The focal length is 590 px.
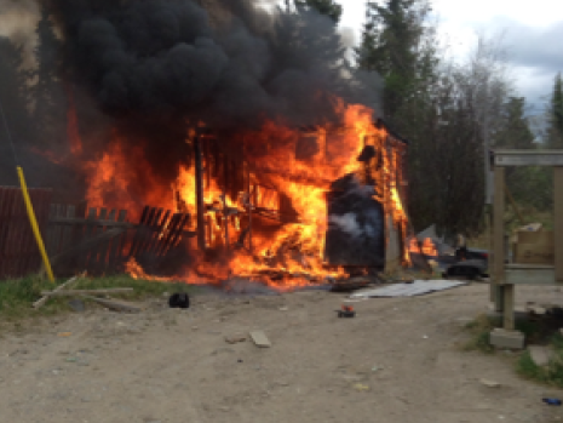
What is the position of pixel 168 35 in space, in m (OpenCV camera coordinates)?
(-2.62, -4.09, 13.58)

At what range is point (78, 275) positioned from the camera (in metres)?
9.64

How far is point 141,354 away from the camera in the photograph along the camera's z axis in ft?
20.4

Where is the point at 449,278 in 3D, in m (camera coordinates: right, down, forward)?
(3.56, 1.41, 12.67)

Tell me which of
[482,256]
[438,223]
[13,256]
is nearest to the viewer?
[13,256]

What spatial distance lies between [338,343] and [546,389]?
2294 millimetres

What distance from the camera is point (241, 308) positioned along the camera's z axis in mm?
8855

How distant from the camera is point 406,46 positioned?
26483 mm

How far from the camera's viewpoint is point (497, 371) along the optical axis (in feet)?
17.5

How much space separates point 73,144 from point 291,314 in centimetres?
830

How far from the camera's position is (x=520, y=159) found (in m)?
5.95

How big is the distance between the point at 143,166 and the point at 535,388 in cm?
1087

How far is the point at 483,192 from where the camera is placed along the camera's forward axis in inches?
817

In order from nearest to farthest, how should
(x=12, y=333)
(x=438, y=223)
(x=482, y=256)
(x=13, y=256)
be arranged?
1. (x=12, y=333)
2. (x=13, y=256)
3. (x=482, y=256)
4. (x=438, y=223)

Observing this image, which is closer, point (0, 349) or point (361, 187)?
point (0, 349)

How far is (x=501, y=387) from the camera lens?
193 inches

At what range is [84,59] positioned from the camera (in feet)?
44.2

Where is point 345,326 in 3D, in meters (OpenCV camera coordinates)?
(0.80, 1.44, 7.39)

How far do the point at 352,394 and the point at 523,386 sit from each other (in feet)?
4.56

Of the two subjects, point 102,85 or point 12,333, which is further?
point 102,85

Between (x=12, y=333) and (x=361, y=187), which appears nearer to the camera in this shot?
(x=12, y=333)

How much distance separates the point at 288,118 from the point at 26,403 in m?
9.79

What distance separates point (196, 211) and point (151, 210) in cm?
244
